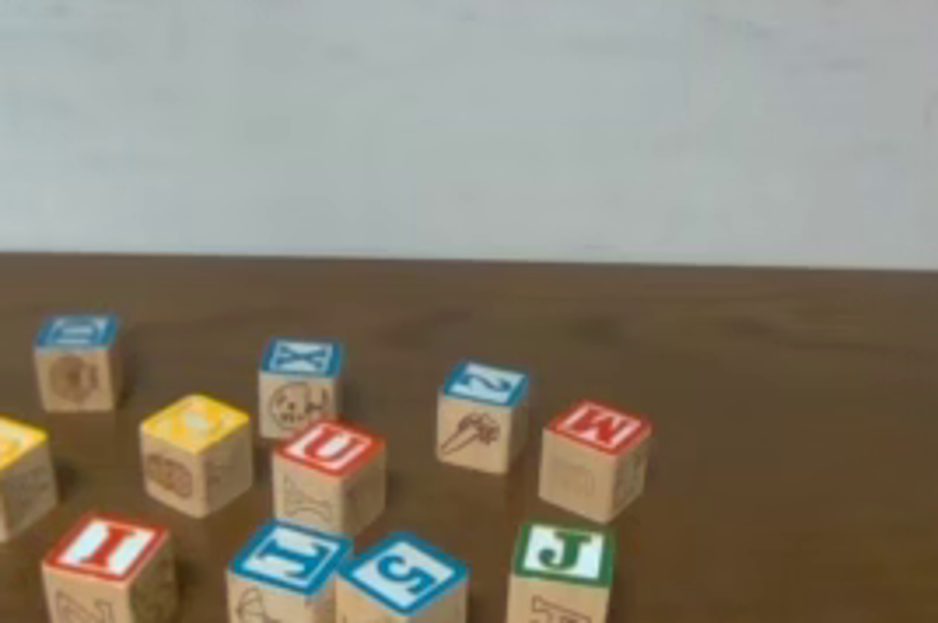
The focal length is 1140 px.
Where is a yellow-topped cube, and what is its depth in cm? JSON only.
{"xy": [194, 439], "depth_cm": 40.0}
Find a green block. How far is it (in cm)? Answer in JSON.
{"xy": [568, 554], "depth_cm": 34.6}
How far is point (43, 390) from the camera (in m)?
0.469
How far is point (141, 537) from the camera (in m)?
0.349
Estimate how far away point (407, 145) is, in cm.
59.2
